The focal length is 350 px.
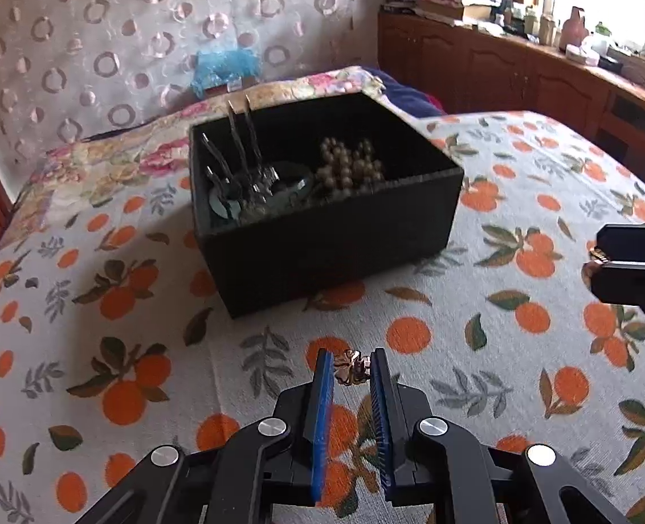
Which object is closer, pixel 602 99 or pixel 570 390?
pixel 570 390

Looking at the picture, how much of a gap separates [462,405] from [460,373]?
15 mm

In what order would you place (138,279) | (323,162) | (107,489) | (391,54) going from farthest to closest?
(391,54) → (323,162) → (138,279) → (107,489)

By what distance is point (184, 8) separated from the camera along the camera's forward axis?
1392 mm

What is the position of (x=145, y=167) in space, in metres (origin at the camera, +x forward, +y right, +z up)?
(0.917, -0.526, 0.280)

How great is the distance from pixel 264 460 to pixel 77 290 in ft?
0.656

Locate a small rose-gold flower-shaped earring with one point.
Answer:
(351, 365)

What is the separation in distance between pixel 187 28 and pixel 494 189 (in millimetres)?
1932

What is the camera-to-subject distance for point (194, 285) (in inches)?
7.50

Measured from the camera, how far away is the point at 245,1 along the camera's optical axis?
1.495 m

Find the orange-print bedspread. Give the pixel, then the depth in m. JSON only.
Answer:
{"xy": [466, 381], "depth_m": 0.140}

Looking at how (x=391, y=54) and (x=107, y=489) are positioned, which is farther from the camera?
(x=391, y=54)

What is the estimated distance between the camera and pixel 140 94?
1588 mm

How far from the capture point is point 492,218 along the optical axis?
0.708 ft

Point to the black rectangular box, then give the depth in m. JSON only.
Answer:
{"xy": [330, 238], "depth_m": 0.156}

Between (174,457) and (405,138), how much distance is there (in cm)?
19.5

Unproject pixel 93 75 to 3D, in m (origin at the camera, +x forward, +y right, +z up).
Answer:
(1.377, -1.244, 0.992)

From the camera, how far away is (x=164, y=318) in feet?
0.576

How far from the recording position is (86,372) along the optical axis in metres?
0.153

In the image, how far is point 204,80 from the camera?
5.421ft
